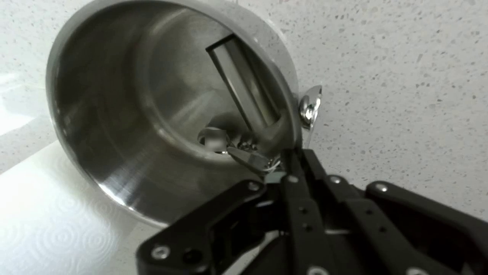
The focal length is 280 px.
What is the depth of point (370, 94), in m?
0.24
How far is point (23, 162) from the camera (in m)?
0.24
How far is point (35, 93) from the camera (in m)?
0.32
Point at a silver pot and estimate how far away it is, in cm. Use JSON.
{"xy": [139, 82], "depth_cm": 24.7}
